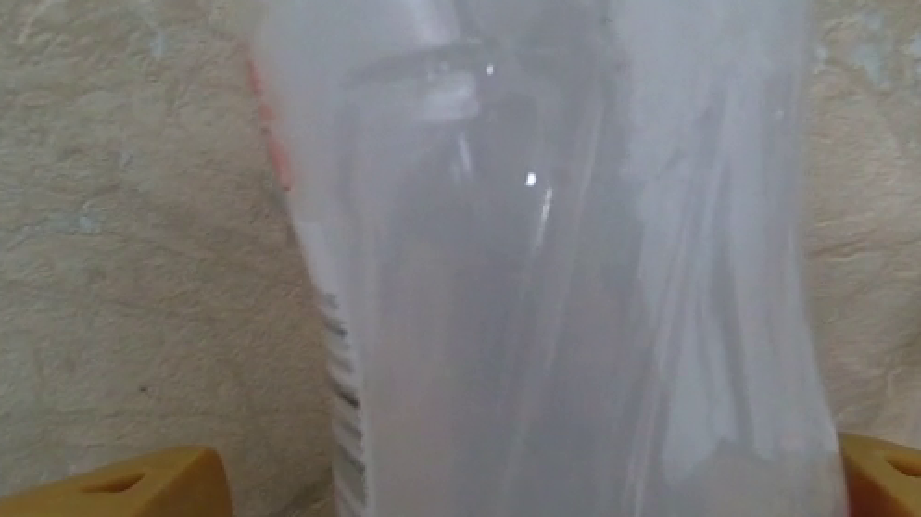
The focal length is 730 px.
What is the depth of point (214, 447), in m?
0.10
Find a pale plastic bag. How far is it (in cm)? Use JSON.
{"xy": [532, 45], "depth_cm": 10.1}
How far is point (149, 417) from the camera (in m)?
0.10
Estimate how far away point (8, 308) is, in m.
0.10
